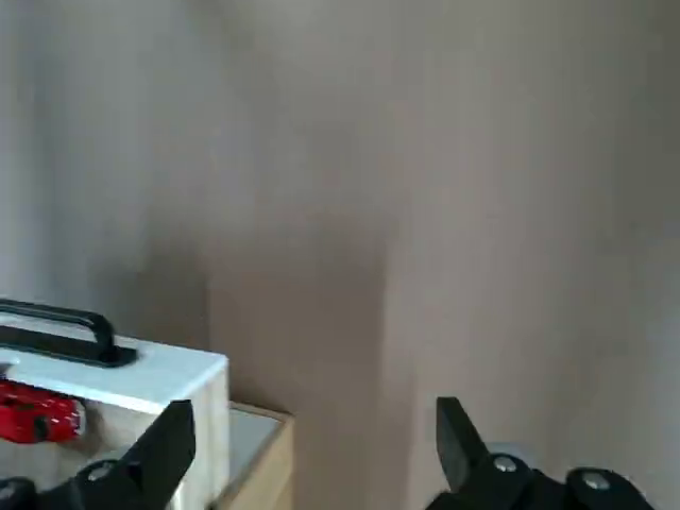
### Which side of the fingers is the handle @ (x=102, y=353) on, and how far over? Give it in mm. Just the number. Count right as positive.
-180

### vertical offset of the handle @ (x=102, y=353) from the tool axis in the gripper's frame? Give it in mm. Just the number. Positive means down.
41

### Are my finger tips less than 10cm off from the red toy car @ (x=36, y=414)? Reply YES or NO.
NO.

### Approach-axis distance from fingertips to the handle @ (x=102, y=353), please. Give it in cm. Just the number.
16.2

